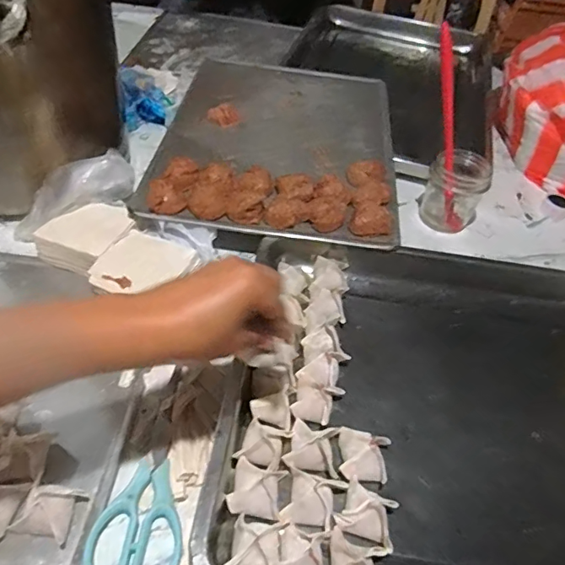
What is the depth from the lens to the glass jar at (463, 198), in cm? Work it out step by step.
Edges: (466, 150), (442, 232)
Physical span across the view ≈ 12.0 cm
Apparent span = √((466 - 442)² + (232 - 150)²) = 85 px
Focal length ≈ 490 px
Distance = focal length × physical span / apparent span = 490 × 12.0 / 85 = 69.2 cm
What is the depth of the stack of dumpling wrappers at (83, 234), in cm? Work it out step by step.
Edges: (59, 267), (122, 205)
Physical span across the view ≈ 10.3 cm
Apparent span = √((122 - 59)² + (267 - 205)²) = 88 px
Distance = focal length × physical span / apparent span = 490 × 10.3 / 88 = 57.4 cm
